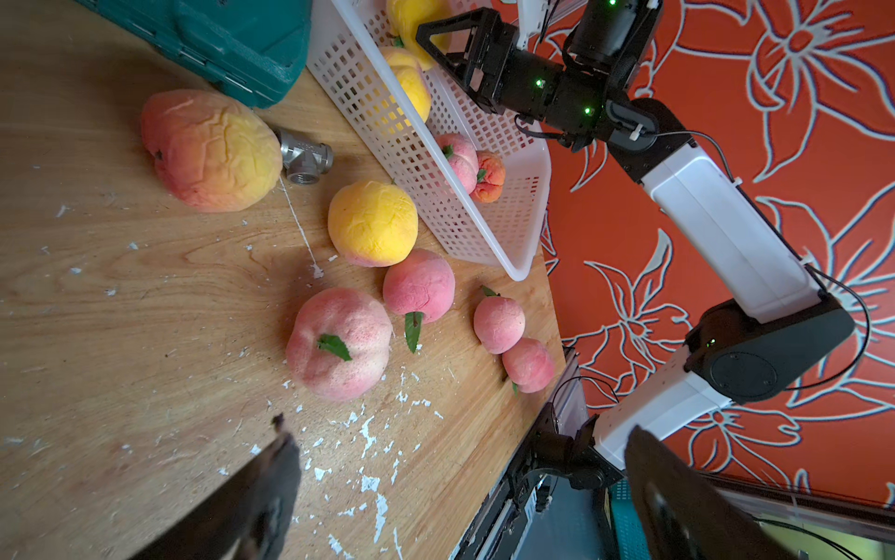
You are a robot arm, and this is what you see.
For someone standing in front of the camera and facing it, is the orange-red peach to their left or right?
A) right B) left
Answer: A
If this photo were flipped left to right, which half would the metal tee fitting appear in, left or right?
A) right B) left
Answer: A
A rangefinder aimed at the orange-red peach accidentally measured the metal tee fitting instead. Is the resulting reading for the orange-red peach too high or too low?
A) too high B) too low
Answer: A
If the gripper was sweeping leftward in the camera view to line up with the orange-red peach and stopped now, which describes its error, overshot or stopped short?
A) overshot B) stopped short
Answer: B
